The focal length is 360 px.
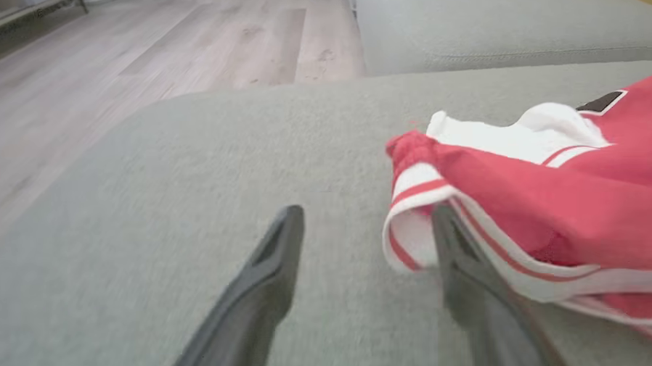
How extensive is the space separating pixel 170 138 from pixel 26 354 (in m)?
0.19

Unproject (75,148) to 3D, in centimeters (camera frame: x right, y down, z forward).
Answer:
(-70.6, -9.9, 107.2)

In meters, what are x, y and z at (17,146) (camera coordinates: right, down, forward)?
(-0.914, -0.110, 1.124)

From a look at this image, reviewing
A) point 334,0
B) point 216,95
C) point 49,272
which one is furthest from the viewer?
point 334,0

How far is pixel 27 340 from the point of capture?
0.594 feet

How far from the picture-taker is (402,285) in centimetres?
16.7

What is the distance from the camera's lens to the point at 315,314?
164 mm

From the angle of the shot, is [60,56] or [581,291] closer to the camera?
[581,291]

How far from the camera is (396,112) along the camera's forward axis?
298 millimetres

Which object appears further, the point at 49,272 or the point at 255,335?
the point at 49,272

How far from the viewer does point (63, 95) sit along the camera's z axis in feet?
4.60

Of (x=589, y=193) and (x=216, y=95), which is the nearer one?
(x=589, y=193)

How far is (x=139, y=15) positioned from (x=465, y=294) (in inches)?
108.10

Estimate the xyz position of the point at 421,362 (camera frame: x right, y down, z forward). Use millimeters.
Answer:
(39, 75, 141)

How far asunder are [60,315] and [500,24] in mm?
637

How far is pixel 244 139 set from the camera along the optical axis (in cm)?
29.5

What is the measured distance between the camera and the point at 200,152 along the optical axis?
291mm

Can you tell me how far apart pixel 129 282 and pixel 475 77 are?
334 mm

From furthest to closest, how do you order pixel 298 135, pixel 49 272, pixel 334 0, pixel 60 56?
pixel 334 0 > pixel 60 56 > pixel 298 135 > pixel 49 272

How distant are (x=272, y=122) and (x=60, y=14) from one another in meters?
3.02

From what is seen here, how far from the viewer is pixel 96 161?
0.32 metres

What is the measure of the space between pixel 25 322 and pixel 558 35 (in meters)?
0.68

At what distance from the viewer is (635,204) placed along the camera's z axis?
12.5cm
